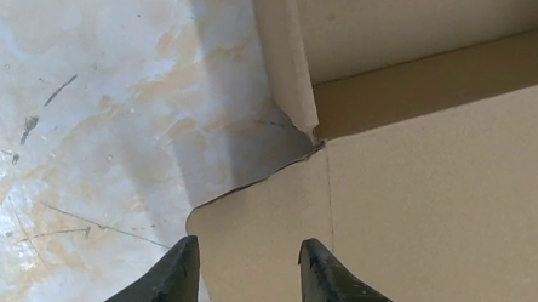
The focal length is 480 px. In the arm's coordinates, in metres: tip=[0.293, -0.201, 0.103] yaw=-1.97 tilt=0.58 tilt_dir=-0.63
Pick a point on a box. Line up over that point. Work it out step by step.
Box: pixel (448, 50)
Where the gripper would land: (242, 214)
Error right in the image ≈ 0.108 m
Error up in the image ≈ 0.058 m
Image right, in the arm's axes = (cos(yaw), sin(yaw)) = (cos(-1.97), sin(-1.97)) = (-0.389, -0.921)
Image up, in the arm's axes = (-sin(yaw), cos(yaw)) = (0.921, -0.389)
Move = error right × image right + error up × image up = 0.108 × (-0.389, -0.921) + 0.058 × (0.921, -0.389) = (0.011, -0.122) m
Target = tip + move = (0.293, -0.201) + (0.011, -0.122) = (0.304, -0.323) m
Length of the move = √(0.011² + (-0.122)²) = 0.122 m
Lined up to begin with (within 0.02 m)? 0.122 ≥ 0.02, so no
